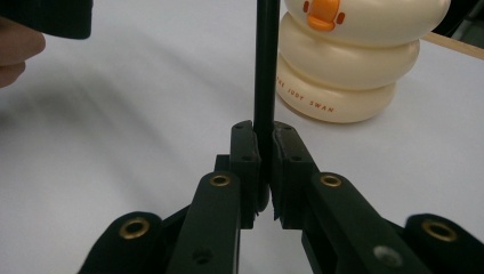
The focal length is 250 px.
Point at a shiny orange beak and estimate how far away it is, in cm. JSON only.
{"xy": [321, 25], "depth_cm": 14.2}
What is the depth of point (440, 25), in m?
1.274
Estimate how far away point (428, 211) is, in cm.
15.2
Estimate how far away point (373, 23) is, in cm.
13.6
